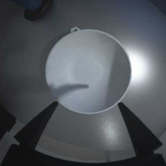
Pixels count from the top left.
From the lens, the nut @ (74, 29) is about 137 mm away.
From the lens, the bowl @ (88, 71) is about 169 mm away.
From the lens, the spot at (26, 28) is about 144 mm away.
From the lens, the spot at (25, 32) is about 149 mm away.
From the lens, the spot at (133, 155) is about 654 mm away.
From the lens, the spot at (155, 72) is about 152 mm away.
The estimated depth of the spot at (153, 66) from the camera is 147 mm.
From the viewpoint of this photo, the spot at (113, 24) is 129 mm away.
